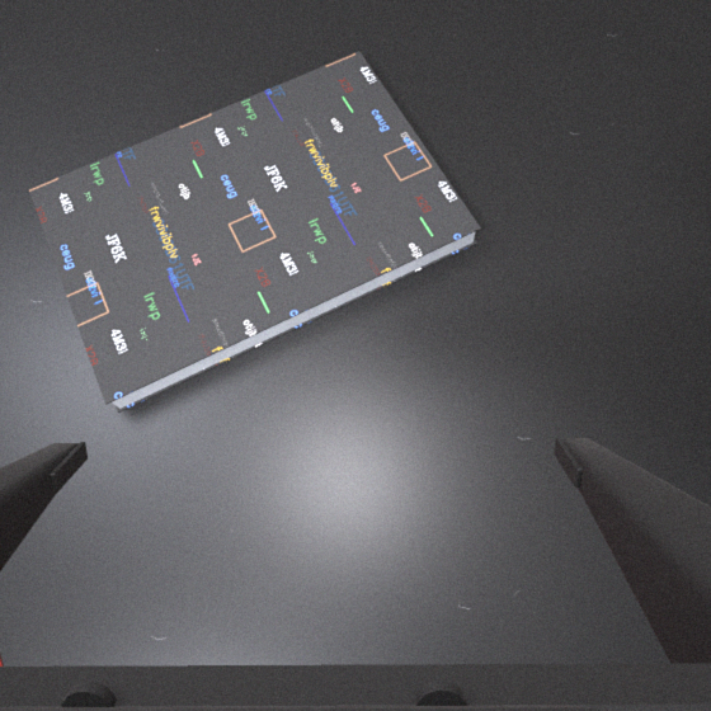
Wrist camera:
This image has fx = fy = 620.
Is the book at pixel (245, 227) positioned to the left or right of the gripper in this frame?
Left.
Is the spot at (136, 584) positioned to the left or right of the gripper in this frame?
Left.
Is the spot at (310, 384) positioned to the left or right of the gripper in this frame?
Left.
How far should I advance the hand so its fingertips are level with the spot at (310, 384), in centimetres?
Roughly 19.7 cm.
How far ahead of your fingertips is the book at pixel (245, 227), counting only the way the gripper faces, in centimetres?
Roughly 24.3 cm.
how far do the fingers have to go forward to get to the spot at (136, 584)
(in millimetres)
Roughly 134 mm.
